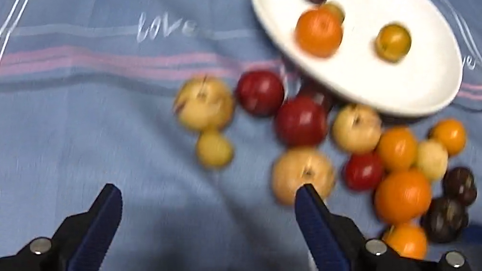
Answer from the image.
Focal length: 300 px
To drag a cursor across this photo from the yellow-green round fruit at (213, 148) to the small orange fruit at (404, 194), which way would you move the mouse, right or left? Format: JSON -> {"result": "right"}
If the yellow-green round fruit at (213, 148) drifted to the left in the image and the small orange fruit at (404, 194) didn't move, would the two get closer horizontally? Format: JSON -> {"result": "no"}
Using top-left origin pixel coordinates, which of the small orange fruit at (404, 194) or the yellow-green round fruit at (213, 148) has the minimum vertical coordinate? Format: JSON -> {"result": "the yellow-green round fruit"}
